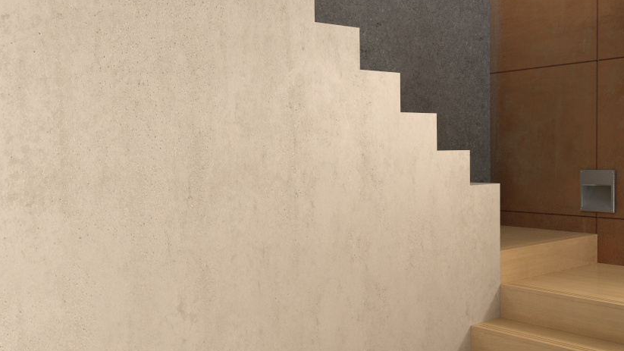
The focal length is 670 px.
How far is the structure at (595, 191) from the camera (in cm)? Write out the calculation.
Opposite edges: (597, 169), (598, 211)
True size ~ 26.3 cm
Size in pixels = sqrt((598 - 597)**2 + (211 - 169)**2) = 42 px
Depth = focal length * true size / size in pixels = 670 * 26.3 / 42 = 419.5 cm
